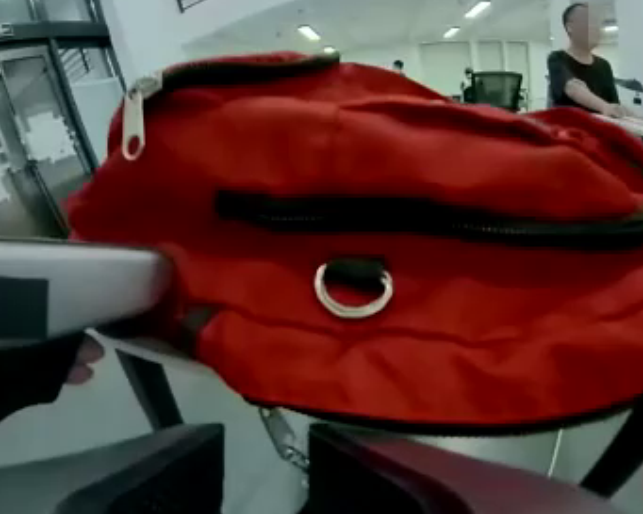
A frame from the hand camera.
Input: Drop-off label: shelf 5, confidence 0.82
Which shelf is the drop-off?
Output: The drop-off is shelf 5.
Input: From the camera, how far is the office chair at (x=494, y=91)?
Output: Roughly 93.0 inches from the viewpoint.
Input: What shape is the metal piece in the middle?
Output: A D-shaped ring
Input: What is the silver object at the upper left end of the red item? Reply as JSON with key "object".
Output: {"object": "zipper pull"}
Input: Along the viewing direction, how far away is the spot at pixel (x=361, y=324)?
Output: 4.4 inches from the camera.
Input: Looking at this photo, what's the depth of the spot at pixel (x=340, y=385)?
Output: The camera is 3.9 inches from the spot at pixel (x=340, y=385).
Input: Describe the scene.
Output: A gripper camera looks closely at a piece of red fabric with zippers, seen in a bright indoor room. A person in a dark short-sleeved top is in the background at the upper right, near a dark chair. A glass door with a dark frame is at the left.
